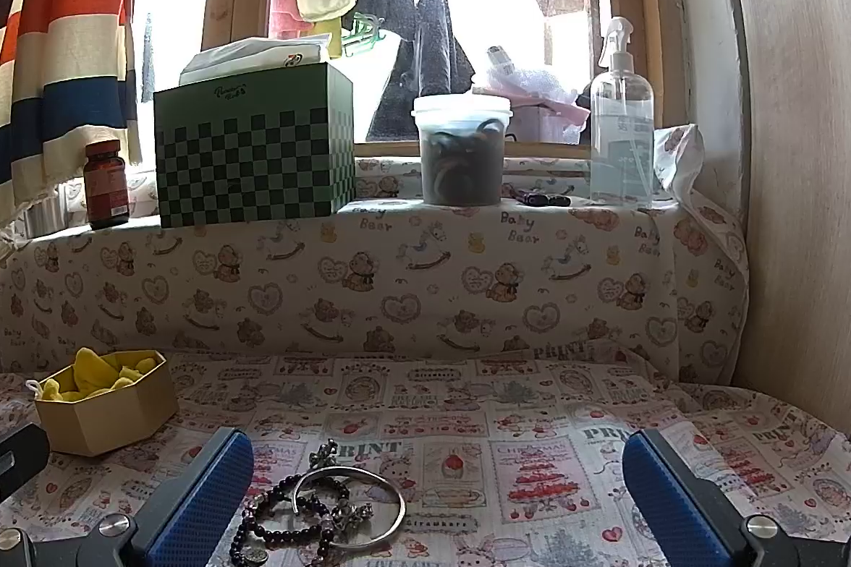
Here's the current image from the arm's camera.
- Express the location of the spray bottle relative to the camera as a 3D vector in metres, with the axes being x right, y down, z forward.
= (0.192, -0.137, 0.423)
